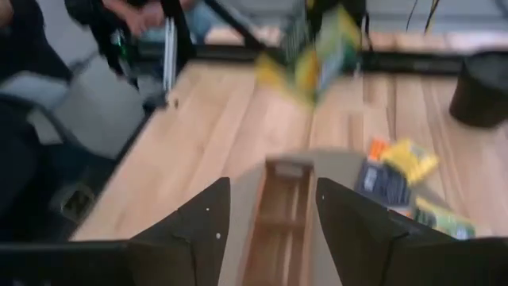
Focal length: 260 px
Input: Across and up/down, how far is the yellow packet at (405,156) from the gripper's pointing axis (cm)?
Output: right 24 centimetres, down 11 centimetres
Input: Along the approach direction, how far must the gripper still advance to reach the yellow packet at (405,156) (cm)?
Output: 28 centimetres
